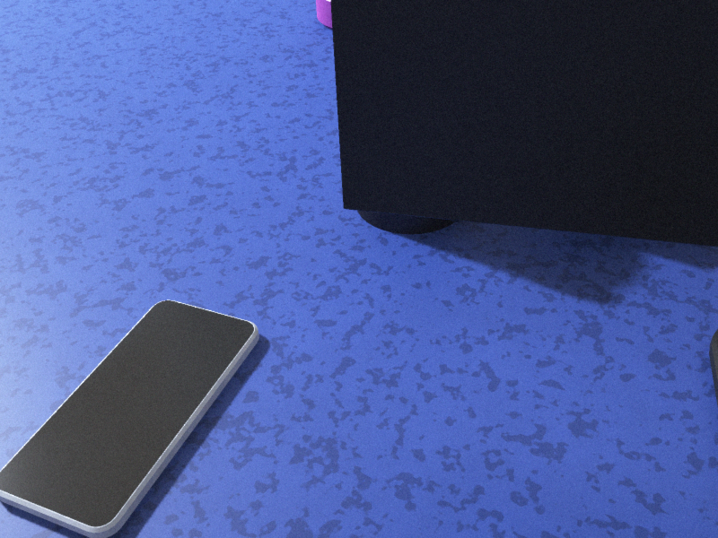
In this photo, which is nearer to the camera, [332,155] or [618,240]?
[618,240]

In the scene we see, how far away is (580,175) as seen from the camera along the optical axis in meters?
0.293

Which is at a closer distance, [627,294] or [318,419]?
[318,419]

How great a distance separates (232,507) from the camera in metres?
0.352

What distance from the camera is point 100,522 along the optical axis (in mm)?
339

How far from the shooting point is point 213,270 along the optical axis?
488 mm

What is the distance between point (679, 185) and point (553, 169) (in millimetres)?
46

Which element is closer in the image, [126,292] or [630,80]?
[630,80]

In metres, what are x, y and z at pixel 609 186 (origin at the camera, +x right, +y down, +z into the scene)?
(0.096, -0.031, 0.293)

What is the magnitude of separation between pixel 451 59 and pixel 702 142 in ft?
0.308

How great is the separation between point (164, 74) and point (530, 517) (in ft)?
1.786

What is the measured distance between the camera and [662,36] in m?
0.254

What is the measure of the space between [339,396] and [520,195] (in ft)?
0.511

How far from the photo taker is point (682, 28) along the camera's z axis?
0.251 m

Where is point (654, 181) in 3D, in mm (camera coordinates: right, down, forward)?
(111, -33, 287)

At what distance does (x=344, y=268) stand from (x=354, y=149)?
0.183 metres

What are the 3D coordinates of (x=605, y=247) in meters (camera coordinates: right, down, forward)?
(0.158, -0.014, 0.492)

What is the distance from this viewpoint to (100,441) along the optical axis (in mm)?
374

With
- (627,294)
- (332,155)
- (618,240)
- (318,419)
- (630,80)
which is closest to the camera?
(630,80)

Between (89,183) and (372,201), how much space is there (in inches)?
12.96

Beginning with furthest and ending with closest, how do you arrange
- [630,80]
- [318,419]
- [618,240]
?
[618,240] → [318,419] → [630,80]

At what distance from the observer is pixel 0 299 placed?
47.4 cm

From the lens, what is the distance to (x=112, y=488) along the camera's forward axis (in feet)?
1.157
